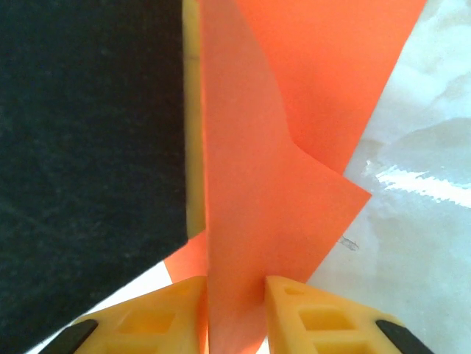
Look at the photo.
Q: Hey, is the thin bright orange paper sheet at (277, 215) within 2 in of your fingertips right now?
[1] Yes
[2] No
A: [1] Yes
